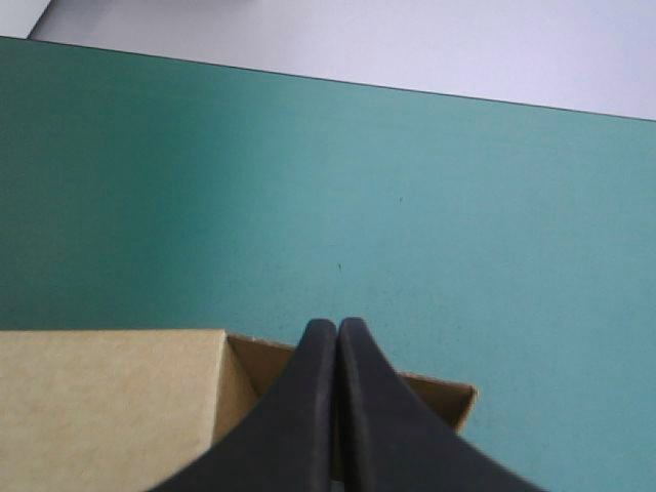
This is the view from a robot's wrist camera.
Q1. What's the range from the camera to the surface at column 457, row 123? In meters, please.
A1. 0.509

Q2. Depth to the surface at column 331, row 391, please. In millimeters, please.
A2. 92

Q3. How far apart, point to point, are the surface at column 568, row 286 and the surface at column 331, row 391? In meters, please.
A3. 0.387

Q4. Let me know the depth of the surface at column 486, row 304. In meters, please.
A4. 0.412

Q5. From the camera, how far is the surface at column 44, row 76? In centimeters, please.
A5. 51.9

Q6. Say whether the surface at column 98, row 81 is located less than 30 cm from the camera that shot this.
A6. No.

